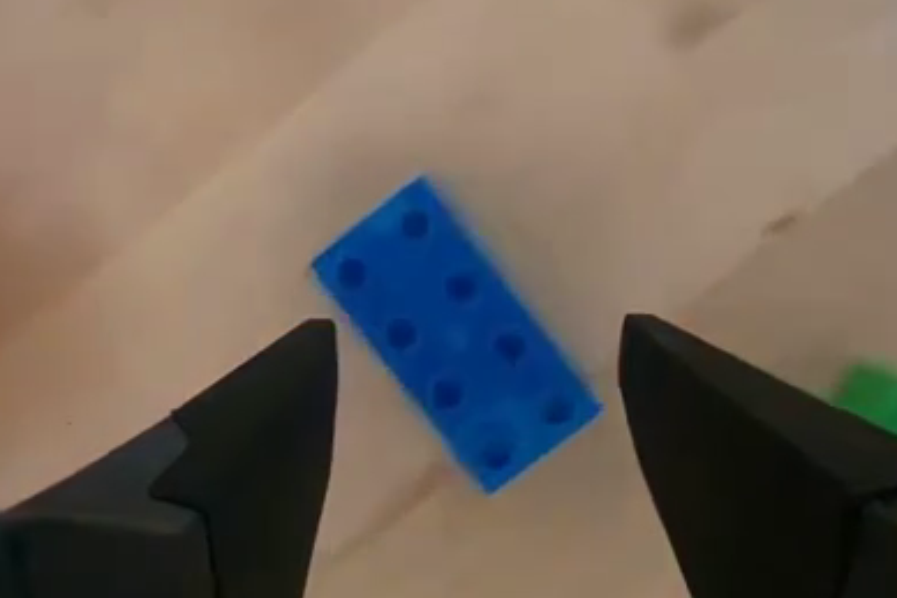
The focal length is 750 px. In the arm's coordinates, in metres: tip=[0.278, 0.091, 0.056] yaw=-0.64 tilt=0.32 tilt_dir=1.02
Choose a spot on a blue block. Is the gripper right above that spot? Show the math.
Blue block: pixel (456, 333)
Where the gripper would land: (467, 305)
Offset right in the picture: about -0.002 m
Offset up in the picture: about -0.005 m
Picture right, in the arm's axes = (cos(yaw), sin(yaw)) = (cos(-0.64), sin(-0.64)) = (0.802, -0.597)
Picture up, in the arm's axes = (-sin(yaw), cos(yaw)) = (0.597, 0.802)
Move = offset right * picture right + offset up * picture up = -0.002 * (0.802, -0.597) + (-0.005) * (0.597, 0.802) = (-0.005, -0.003) m
Goal = tip + move = (0.278, 0.091) + (-0.005, -0.003) = (0.273, 0.088) m
Distance to move = sqrt((-0.005)^2 + (-0.003)^2) = 0.006 m
Lined up (within 0.02 m)? 0.006 < 0.02, so yes
